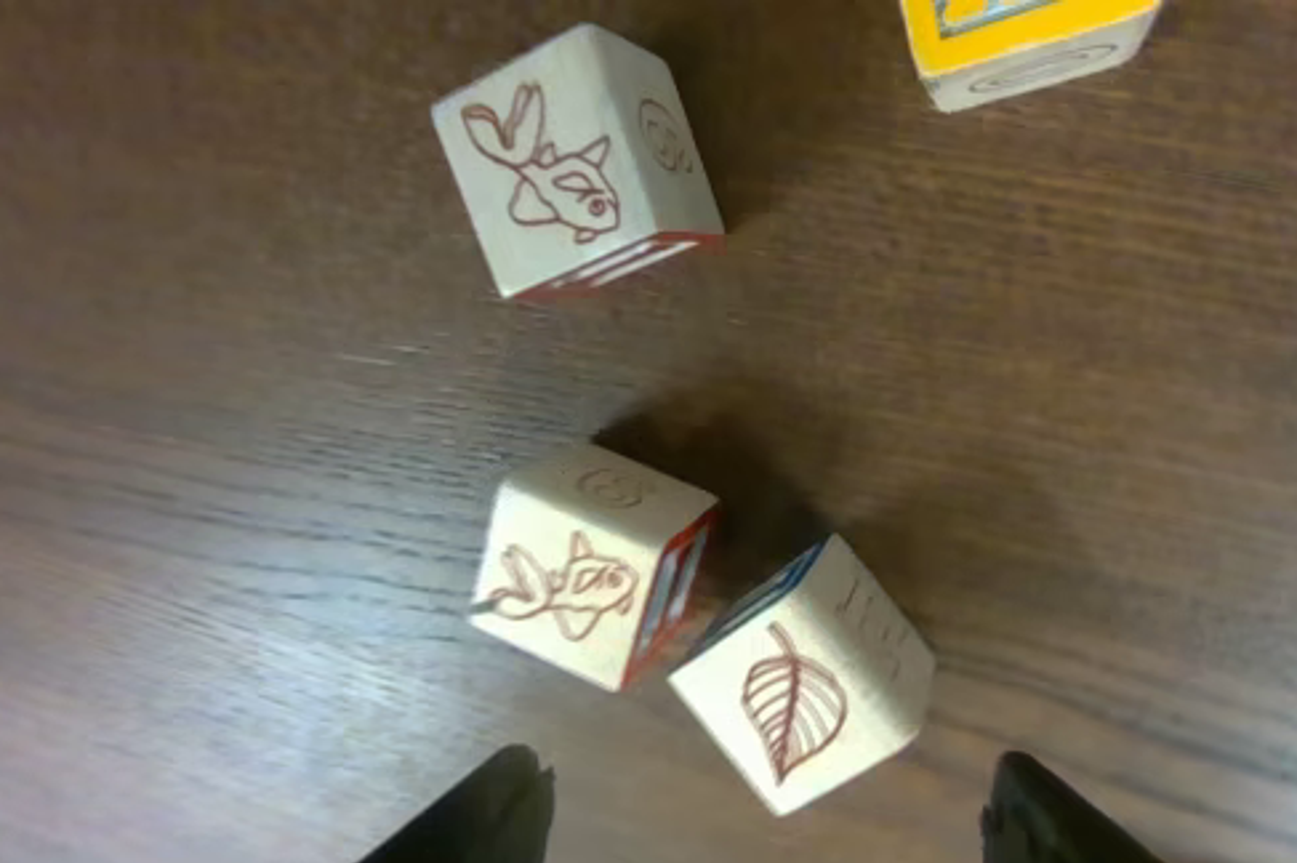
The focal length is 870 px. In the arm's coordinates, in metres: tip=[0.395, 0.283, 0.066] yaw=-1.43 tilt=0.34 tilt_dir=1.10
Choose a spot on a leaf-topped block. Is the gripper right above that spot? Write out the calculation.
Leaf-topped block: at (802, 677)
Going straight down, the gripper lands at: (841, 636)
Error right in the image: about -0.005 m
Error up in the image: about -0.006 m
Image right, in the arm's axes = (cos(yaw), sin(yaw)) = (cos(-1.43), sin(-1.43)) = (0.140, -0.990)
Image up, in the arm's axes = (-sin(yaw), cos(yaw)) = (0.990, 0.140)
Move = error right * image right + error up * image up = -0.005 * (0.140, -0.990) + (-0.006) * (0.990, 0.140) = (-0.007, 0.004) m
Target = tip + move = (0.395, 0.283) + (-0.007, 0.004) = (0.388, 0.287) m
Length of the move = sqrt((-0.007)^2 + 0.004^2) = 0.008 m
Lined up (within 0.02 m)? 0.008 < 0.02, so yes
